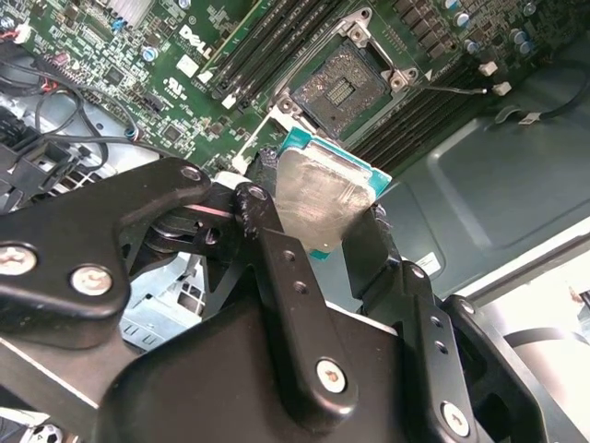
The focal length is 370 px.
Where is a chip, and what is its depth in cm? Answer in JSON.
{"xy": [345, 87], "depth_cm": 27.7}
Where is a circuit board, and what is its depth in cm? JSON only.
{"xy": [181, 101], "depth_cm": 28.7}
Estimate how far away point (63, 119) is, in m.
0.298
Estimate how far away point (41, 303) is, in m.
0.054
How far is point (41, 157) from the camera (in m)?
0.246
